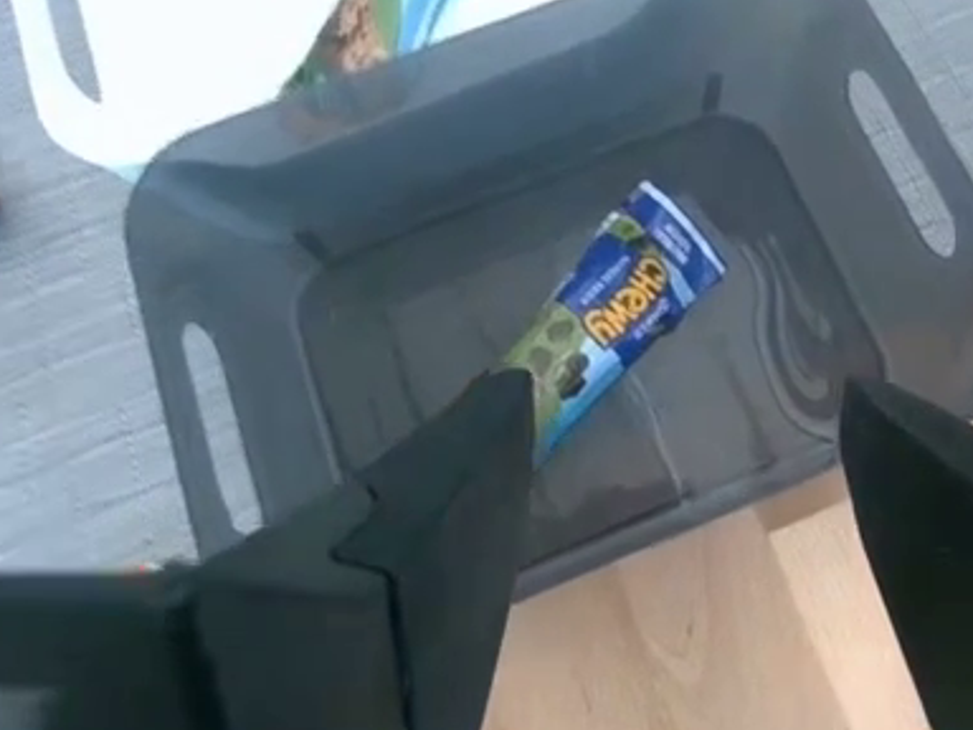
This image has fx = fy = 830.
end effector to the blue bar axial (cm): 13.1
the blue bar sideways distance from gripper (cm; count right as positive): -0.5
